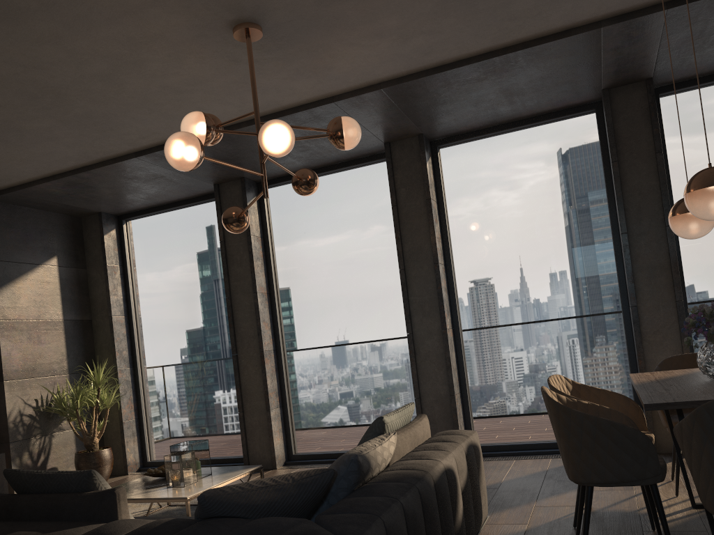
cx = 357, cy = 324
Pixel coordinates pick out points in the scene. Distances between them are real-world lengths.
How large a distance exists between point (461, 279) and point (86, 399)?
156 inches

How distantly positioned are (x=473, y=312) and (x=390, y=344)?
871 mm

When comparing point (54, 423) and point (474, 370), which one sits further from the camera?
point (54, 423)

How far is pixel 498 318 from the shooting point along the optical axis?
5.69m

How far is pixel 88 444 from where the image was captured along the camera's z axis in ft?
21.0

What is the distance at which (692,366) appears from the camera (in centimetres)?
410

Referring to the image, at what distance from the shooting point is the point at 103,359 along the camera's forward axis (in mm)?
7081

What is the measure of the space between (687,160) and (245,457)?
4.91 meters

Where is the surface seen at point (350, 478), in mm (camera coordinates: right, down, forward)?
(-25, 591, 2355)

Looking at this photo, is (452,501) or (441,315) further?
(441,315)

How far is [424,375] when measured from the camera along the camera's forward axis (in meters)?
5.68

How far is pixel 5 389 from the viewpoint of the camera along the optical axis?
6.02 meters

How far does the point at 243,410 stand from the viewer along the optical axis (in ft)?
21.0

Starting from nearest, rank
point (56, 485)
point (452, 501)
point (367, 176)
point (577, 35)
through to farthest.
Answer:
1. point (56, 485)
2. point (452, 501)
3. point (577, 35)
4. point (367, 176)

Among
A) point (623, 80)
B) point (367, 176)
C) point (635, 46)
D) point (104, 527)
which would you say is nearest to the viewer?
point (104, 527)

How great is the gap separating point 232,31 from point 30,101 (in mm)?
1619

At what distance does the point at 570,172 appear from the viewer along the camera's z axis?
5.45m

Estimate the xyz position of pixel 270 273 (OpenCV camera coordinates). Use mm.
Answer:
(-920, -535, 6523)

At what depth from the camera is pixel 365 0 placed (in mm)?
3442

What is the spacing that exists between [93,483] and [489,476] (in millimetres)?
3221

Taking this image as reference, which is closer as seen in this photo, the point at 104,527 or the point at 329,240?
the point at 104,527

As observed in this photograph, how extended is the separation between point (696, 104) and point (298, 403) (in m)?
4.54

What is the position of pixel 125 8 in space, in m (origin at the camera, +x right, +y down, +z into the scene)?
(-1.22, -1.67, 3.25)
